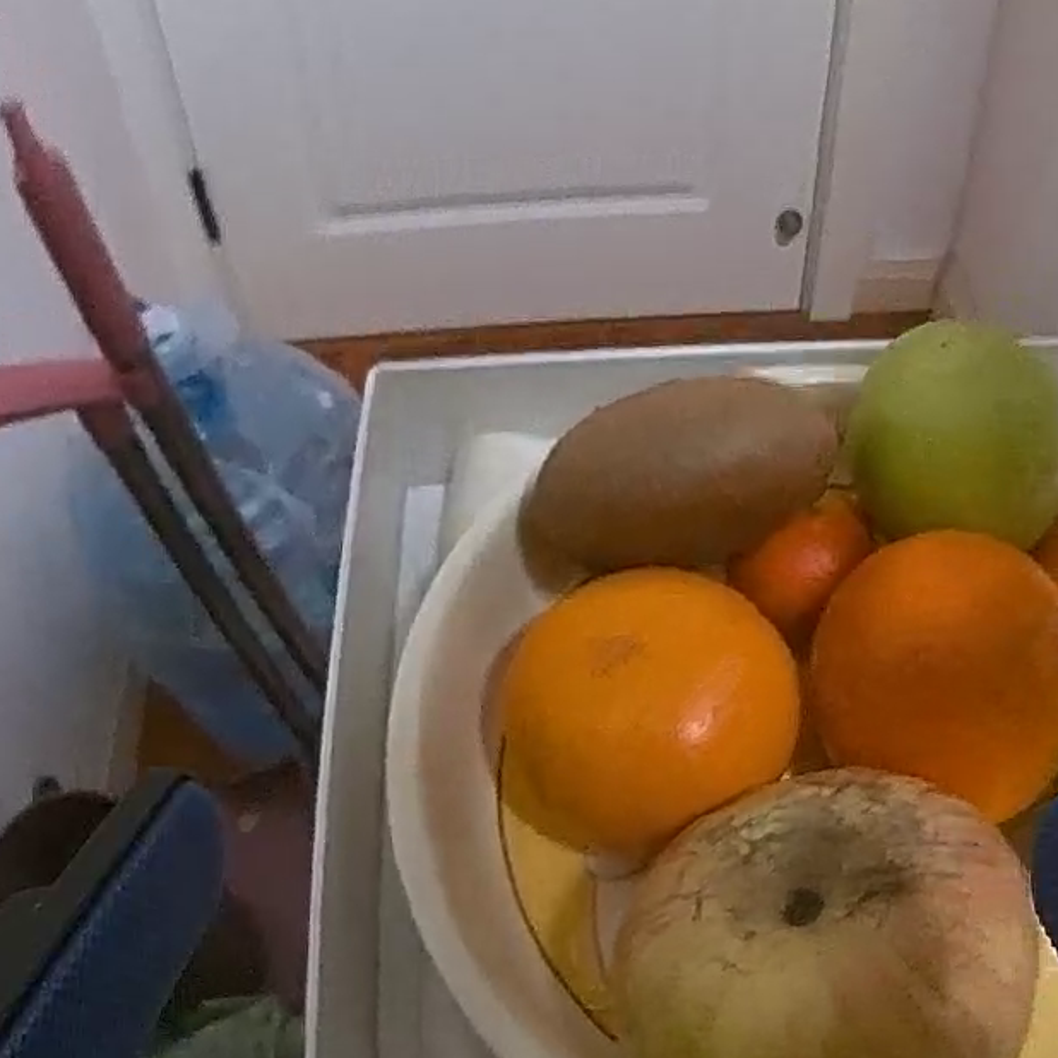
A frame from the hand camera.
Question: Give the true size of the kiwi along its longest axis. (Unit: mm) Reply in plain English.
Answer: The maximum extent of the kiwi is roughly 61 millimetres.

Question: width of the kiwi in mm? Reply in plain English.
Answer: The breadth of the kiwi is about 37 millimetres.

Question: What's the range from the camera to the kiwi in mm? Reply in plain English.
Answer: From the viewpoint of this photo, the kiwi is 206 millimetres away.

